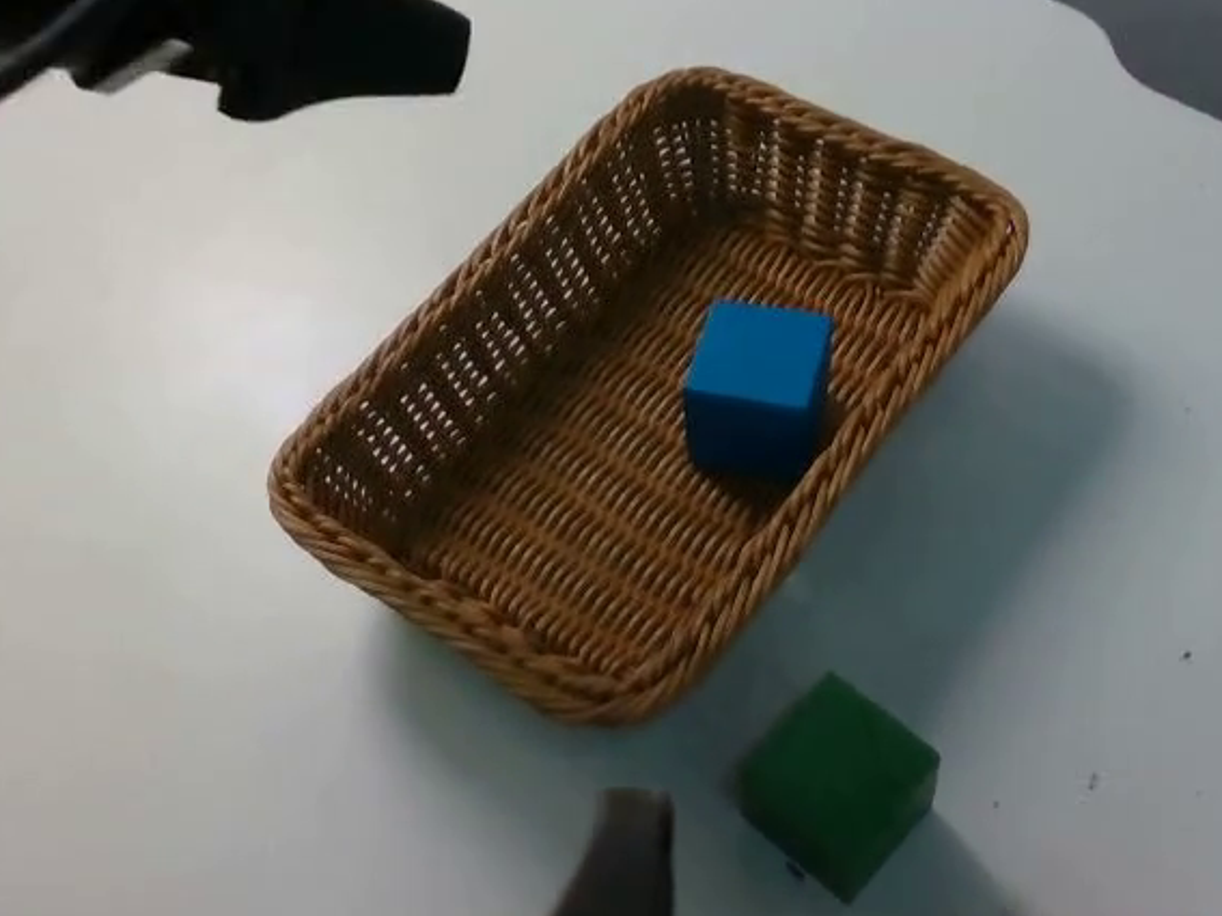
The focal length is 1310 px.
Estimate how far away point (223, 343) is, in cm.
64.1
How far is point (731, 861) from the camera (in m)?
0.483
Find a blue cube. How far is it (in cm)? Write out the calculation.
Position in the image: (757, 386)
Endpoints: (743, 476), (767, 307)
Apparent size = √((767 − 743)² + (476 − 307)²) = 171 px
True size ≈ 7.0 cm
Distance from the camera = focal length × true size / apparent size = 1310 × 7.0 / 171 = 53.6 cm
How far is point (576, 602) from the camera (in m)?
0.538
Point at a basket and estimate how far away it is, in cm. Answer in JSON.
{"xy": [542, 677], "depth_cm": 45.4}
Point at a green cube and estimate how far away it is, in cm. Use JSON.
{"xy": [839, 779], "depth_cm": 44.2}
